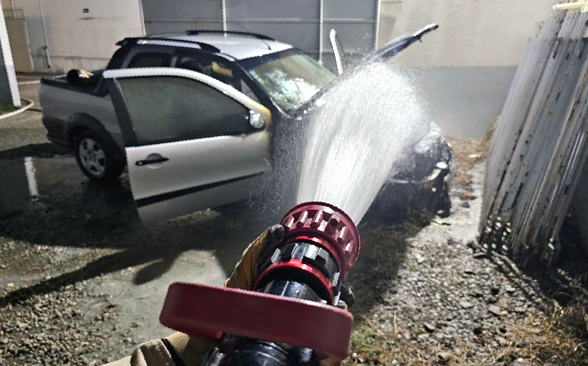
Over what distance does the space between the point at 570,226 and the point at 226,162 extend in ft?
11.8

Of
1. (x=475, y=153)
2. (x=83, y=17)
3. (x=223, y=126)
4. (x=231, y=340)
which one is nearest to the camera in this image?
(x=231, y=340)

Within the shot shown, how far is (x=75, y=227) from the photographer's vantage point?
15.2 feet

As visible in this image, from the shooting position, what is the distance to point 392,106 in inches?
186

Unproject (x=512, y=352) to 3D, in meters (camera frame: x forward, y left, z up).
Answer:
(2.89, -1.51, -1.17)

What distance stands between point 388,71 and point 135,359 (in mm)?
5785

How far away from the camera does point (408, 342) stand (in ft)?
9.86

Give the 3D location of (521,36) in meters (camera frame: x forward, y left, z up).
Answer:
(10.57, -5.74, 3.69)

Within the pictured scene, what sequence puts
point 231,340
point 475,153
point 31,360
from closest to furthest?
point 231,340, point 31,360, point 475,153

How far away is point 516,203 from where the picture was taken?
411 cm

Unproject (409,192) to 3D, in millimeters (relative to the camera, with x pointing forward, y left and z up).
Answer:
(4461, -1232, -102)

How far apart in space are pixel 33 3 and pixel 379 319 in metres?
17.8

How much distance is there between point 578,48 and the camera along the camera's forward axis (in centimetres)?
382

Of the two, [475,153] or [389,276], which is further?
[475,153]

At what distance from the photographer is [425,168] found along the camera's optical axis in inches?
179

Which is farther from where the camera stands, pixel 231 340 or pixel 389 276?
pixel 389 276

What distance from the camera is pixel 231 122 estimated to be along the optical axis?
4398 millimetres

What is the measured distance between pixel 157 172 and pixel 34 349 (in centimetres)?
174

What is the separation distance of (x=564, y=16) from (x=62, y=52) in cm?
1623

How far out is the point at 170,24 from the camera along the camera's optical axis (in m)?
12.4

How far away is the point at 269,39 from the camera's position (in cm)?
608

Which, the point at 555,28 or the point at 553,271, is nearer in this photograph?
the point at 553,271

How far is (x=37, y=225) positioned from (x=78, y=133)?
146cm
